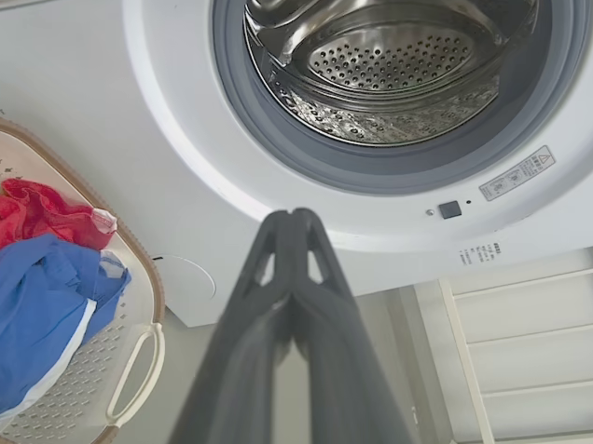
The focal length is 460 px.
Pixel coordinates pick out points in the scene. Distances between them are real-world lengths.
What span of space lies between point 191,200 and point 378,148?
238 mm

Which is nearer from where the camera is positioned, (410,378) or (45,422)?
(45,422)

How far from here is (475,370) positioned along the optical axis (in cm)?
174.2

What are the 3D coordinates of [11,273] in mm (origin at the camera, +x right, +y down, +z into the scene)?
(-250, 45, 405)

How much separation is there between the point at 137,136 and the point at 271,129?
15.0 centimetres

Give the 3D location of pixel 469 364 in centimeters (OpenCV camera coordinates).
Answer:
(65.7, 54.5, 174.7)

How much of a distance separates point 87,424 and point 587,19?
603mm

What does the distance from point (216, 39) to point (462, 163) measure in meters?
0.292

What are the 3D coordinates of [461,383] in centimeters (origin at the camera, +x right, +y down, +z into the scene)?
(63.7, 62.5, 177.6)

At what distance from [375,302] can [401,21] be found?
1.149 metres

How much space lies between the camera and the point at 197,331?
81.7 cm

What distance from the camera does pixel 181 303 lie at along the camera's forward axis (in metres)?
0.723

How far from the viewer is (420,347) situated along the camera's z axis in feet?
6.045

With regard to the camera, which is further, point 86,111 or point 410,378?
point 410,378

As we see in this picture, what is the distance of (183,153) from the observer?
20.41 inches

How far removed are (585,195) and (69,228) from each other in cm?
55.7

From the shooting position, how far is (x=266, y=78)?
0.491m

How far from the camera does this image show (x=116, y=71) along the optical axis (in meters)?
0.456

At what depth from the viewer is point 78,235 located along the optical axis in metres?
0.505

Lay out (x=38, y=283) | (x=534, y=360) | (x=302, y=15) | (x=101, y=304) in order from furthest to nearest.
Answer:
(x=534, y=360), (x=302, y=15), (x=101, y=304), (x=38, y=283)

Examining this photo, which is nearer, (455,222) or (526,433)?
(455,222)

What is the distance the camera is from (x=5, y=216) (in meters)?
0.444

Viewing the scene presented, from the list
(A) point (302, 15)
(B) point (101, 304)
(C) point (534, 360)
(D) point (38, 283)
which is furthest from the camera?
(C) point (534, 360)
